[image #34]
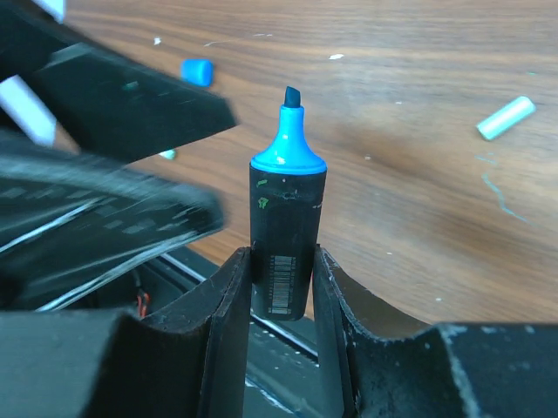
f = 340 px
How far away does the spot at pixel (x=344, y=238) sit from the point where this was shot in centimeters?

Somewhere near 29.3 centimetres.

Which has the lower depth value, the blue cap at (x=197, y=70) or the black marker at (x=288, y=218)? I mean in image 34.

The black marker, I think.

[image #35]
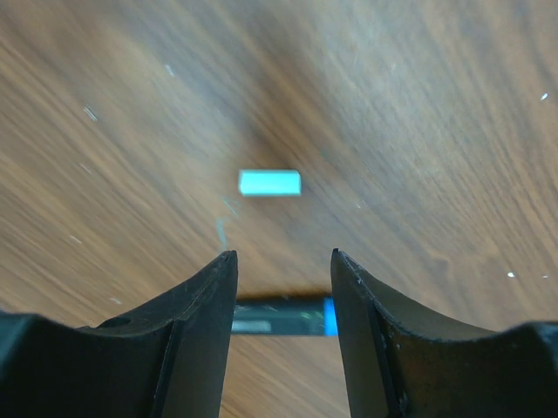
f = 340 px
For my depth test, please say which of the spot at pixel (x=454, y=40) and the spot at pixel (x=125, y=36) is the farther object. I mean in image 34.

The spot at pixel (x=125, y=36) is the farther one.

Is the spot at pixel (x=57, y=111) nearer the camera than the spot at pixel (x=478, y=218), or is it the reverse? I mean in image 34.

The spot at pixel (x=57, y=111) is closer to the camera.

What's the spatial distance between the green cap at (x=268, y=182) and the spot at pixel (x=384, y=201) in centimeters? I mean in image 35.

Roughly 6.4 centimetres.

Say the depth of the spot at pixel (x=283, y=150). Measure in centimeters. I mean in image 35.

It's 17.4 centimetres away.

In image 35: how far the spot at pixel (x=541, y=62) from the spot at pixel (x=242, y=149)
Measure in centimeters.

It's about 14.3 centimetres.

